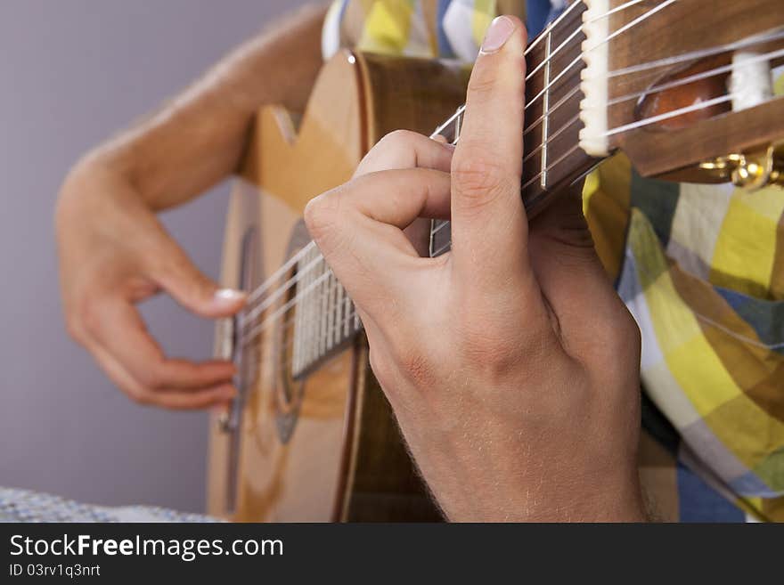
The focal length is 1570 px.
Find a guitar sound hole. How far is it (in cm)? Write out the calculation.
Pixel: (285, 345)
Opposite edges: (283, 442), (298, 223)
Size in the image = sqrt((298 - 283)^2 + (442 - 223)^2) = 220 px
Physical size ≈ 11.6 cm
Distance from the camera = focal length * physical size / size in the image = 1570 * 11.6 / 220 = 82.8 cm
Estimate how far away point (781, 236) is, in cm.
57.5
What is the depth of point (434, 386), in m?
0.547
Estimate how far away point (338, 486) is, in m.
0.728
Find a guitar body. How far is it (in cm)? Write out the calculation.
Pixel: (337, 398)
Opposite edges: (294, 519), (344, 52)
Size in the image = sqrt((344 - 294)^2 + (519 - 52)^2) = 470 px
Physical size ≈ 23.5 cm
Distance from the camera = focal length * physical size / size in the image = 1570 * 23.5 / 470 = 78.5 cm
